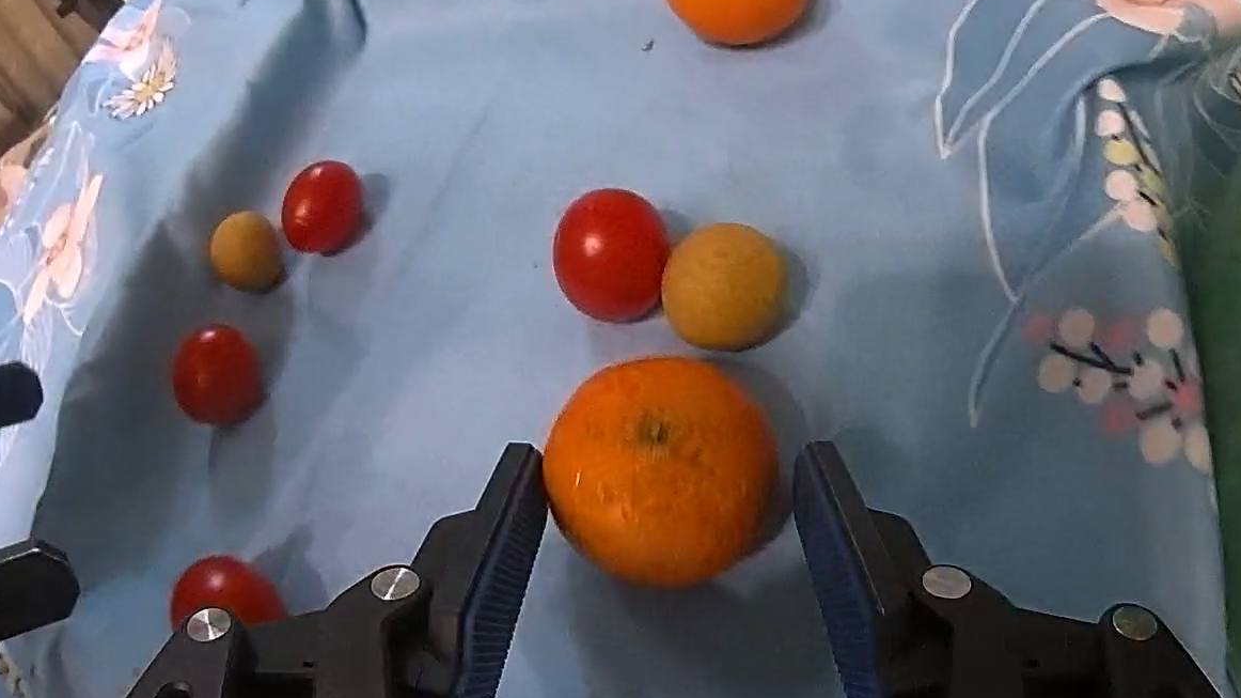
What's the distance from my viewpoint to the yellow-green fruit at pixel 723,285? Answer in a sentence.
The yellow-green fruit at pixel 723,285 is at a depth of 13.3 centimetres.

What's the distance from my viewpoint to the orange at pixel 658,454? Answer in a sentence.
The orange at pixel 658,454 is at a depth of 10.2 centimetres.

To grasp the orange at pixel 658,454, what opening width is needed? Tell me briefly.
Edge to edge, the orange at pixel 658,454 spans 4.0 centimetres.

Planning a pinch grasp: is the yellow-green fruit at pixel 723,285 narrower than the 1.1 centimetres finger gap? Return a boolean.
false

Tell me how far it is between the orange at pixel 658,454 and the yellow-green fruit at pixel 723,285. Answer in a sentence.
As the crow flies, the orange at pixel 658,454 to the yellow-green fruit at pixel 723,285 is 4.3 centimetres.

